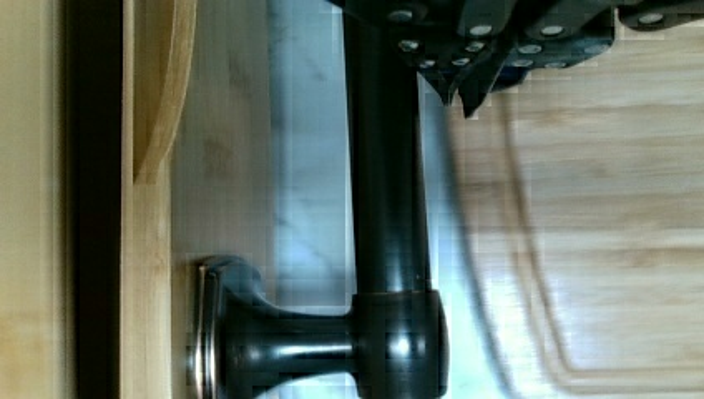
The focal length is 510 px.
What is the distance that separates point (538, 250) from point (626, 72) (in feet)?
0.275

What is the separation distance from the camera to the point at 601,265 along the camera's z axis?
0.208 metres

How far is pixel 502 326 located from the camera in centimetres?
21.0

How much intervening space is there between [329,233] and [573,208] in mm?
102

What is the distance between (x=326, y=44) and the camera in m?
0.232

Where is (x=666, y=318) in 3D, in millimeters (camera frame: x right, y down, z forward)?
(122, 49, 204)

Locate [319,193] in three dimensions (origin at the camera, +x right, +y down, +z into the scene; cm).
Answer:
(-1.8, 0.0, 22.3)

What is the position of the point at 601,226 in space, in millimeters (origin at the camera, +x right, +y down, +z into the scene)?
(99, 13, 210)

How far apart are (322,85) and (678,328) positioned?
0.177 m

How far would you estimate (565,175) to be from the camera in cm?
21.3

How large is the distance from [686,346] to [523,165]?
3.73 inches

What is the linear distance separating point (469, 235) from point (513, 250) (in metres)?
0.019

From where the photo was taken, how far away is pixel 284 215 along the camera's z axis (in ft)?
0.732

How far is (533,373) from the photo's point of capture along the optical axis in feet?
0.676

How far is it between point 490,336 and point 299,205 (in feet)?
0.318

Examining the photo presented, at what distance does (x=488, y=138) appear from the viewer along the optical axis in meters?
0.218

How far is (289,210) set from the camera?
22.3 centimetres

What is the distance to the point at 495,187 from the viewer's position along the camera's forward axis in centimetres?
21.6
